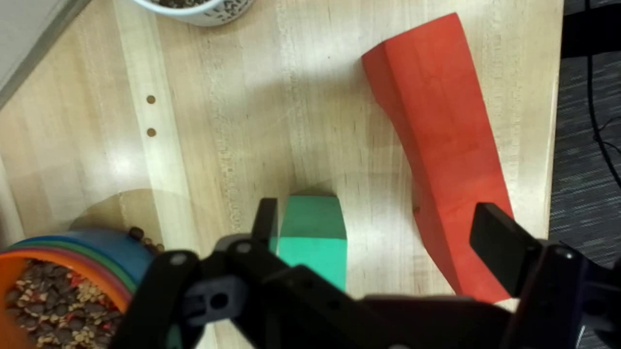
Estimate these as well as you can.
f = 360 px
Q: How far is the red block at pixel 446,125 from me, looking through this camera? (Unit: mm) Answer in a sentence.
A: The depth of the red block at pixel 446,125 is 171 millimetres.
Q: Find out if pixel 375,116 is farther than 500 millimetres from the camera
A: No.
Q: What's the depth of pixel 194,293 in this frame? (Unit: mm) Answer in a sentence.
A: From the lens, pixel 194,293 is about 101 millimetres away.
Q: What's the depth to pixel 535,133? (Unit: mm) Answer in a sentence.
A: Pixel 535,133 is at a depth of 245 millimetres.
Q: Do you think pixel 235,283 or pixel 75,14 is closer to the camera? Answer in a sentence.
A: For pixel 235,283 versus pixel 75,14, closer to the camera is pixel 235,283.
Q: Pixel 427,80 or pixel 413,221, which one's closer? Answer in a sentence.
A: Comparing how far pixel 413,221 and pixel 427,80 are from the camera, the nearer is pixel 427,80.
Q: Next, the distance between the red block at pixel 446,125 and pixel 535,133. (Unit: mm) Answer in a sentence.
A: The direct distance between the red block at pixel 446,125 and pixel 535,133 works out to 116 millimetres.
